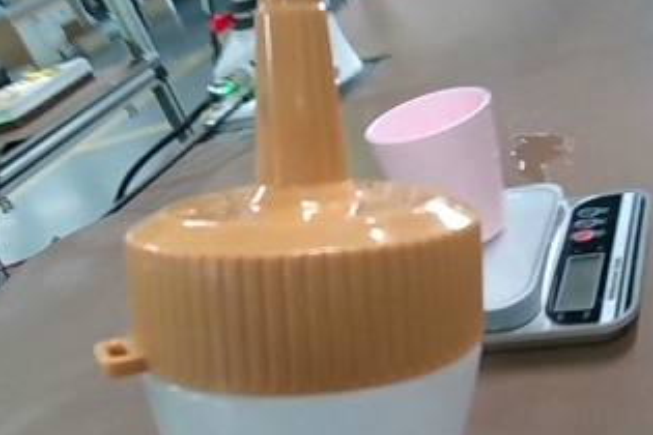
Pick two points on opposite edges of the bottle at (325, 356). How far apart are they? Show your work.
Real size ≈ 4.6 cm
Endpoints: (134, 327), (474, 380)
Size in pixels = √((474 - 134)² + (380 - 327)²) = 344 px
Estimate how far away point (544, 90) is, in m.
0.792
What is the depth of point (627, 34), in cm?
85.0
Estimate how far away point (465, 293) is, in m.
0.106
